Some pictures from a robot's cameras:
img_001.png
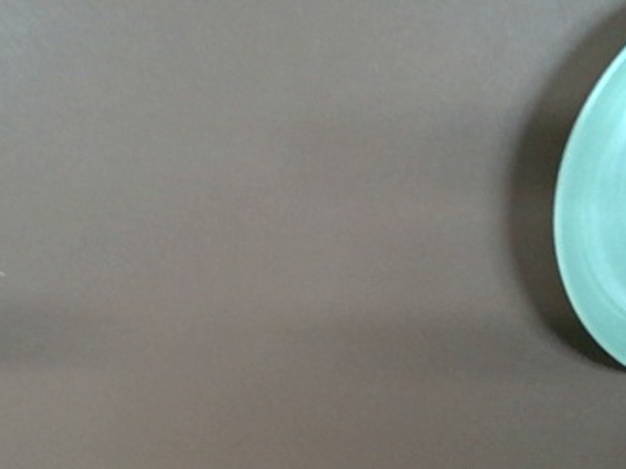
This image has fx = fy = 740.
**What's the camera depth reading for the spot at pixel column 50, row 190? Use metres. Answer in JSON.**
{"value_m": 0.340}

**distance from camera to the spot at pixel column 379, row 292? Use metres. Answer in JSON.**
{"value_m": 0.367}

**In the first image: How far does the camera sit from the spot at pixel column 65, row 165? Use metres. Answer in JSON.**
{"value_m": 0.338}

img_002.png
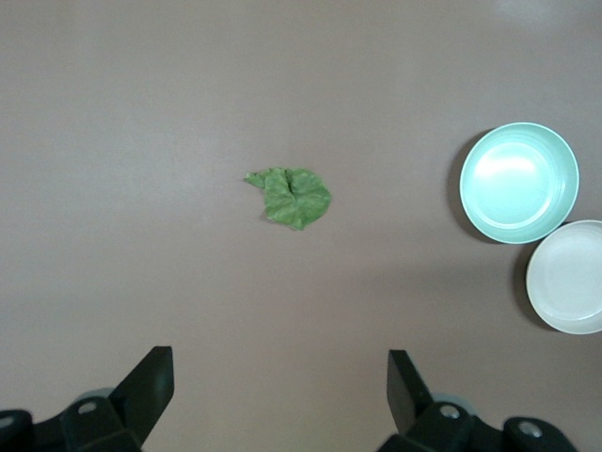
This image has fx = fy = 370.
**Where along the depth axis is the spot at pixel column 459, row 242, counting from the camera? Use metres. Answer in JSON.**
{"value_m": 0.630}

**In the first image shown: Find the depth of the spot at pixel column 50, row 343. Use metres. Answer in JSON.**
{"value_m": 0.356}

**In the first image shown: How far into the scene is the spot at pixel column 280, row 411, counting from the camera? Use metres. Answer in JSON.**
{"value_m": 0.376}

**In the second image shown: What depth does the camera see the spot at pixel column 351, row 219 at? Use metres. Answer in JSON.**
{"value_m": 0.624}

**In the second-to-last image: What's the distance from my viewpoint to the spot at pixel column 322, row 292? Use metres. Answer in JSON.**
{"value_m": 0.364}

